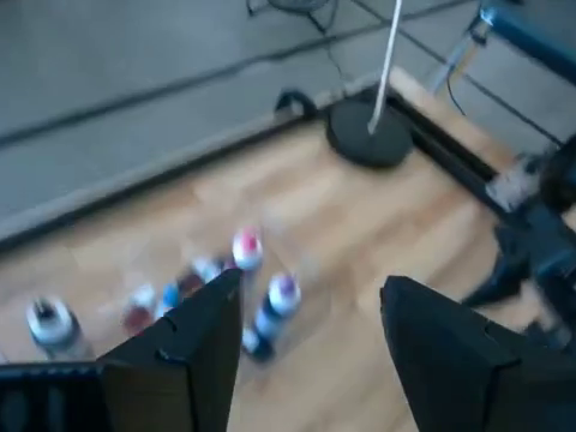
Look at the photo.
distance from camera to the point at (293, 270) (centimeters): 56.9
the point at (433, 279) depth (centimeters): 63.8
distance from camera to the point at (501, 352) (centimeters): 6.4
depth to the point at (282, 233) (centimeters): 60.9
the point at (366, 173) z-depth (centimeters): 76.9
